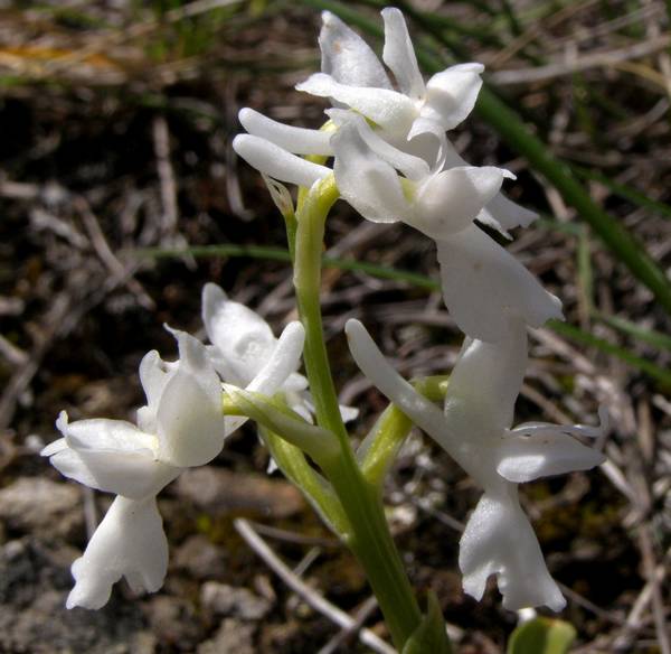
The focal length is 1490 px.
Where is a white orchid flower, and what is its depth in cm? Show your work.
Pixel: (375, 81)
Endpoints: (245, 108), (536, 215)
Size in pixels = √((536 − 245)² + (215 − 108)²) = 310 px
Real size ≈ 2.6 cm
Distance = focal length × real size / size in pixels = 1490 × 2.6 / 310 = 12.5 cm
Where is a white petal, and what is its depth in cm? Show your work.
Pixel: (190, 409)
Endpoints: (188, 466), (195, 338)
Size in pixels = √((195 − 188)² + (466 − 338)²) = 128 px
Real size ≈ 1.0 cm
Distance = focal length × real size / size in pixels = 1490 × 1.0 / 128 = 11.6 cm
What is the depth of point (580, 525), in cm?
18.2
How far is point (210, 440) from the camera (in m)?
0.12
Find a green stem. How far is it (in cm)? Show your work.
Pixel: (328, 418)
Endpoints: (304, 196), (398, 646)
Size in pixels = √((398 − 304)² + (646 − 196)²) = 460 px
Real size ≈ 3.9 cm
Distance = focal length × real size / size in pixels = 1490 × 3.9 / 460 = 12.6 cm
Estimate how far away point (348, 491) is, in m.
0.13
